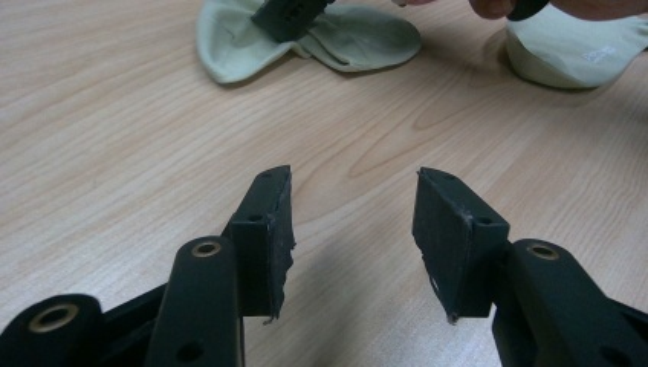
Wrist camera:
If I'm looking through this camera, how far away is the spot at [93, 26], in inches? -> Roughly 7.5 inches.
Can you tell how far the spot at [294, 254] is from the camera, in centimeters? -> It's roughly 12.6 centimeters from the lens.
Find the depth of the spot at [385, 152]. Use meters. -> About 0.162 meters from the camera.
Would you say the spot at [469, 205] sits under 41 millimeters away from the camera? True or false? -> False
